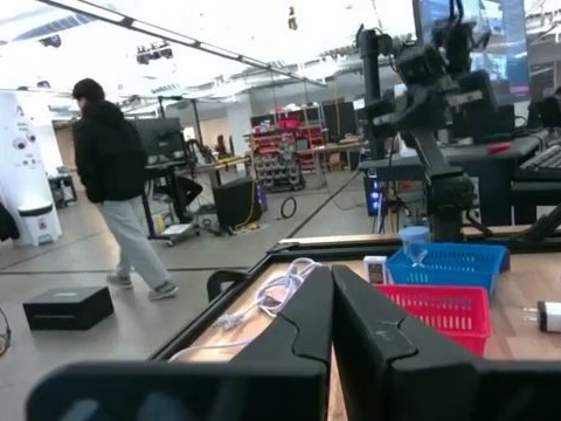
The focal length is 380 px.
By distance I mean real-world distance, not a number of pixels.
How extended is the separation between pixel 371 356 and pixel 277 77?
544.3 centimetres

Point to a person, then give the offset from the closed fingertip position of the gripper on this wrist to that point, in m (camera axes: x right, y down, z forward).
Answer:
[118,186], offset (-1.069, -0.176, 2.402)

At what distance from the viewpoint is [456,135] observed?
117.0cm

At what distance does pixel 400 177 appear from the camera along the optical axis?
1097 mm

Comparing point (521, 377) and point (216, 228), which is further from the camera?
point (216, 228)

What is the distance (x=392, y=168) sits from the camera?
1107 mm

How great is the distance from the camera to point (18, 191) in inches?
191.49

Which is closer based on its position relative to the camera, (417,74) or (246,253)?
(417,74)

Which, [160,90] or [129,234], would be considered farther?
[160,90]

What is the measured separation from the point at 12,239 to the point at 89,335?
3465mm

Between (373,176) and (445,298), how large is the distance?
2.477 feet

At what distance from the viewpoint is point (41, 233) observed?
5.035m

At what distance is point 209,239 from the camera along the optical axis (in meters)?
4.369

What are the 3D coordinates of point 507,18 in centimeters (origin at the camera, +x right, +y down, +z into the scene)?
(73.7, -62.4, 119.0)

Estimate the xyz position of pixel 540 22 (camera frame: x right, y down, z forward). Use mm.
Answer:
(2944, -2126, 4137)

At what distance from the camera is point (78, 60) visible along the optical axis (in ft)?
16.182

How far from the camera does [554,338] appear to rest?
0.405 m

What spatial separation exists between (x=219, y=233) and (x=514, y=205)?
3.841 m
